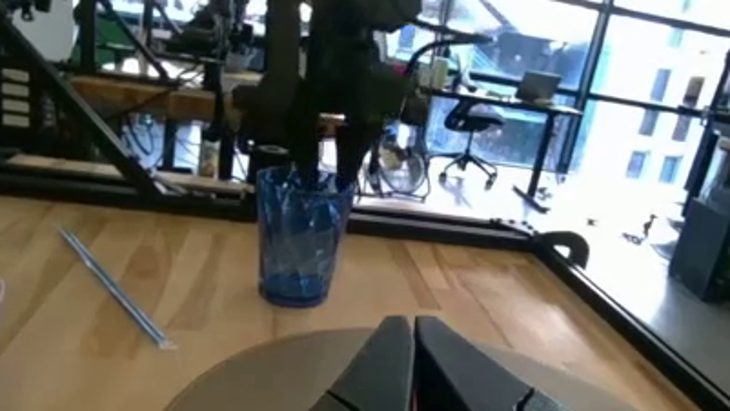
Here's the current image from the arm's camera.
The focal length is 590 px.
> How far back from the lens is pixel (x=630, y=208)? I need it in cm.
436.7 cm.
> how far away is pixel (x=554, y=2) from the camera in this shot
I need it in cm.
417.2 cm.
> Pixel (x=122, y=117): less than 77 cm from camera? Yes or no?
No.
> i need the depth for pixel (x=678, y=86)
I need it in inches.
172.4 in.
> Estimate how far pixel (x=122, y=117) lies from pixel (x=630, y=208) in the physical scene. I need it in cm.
382.6 cm.
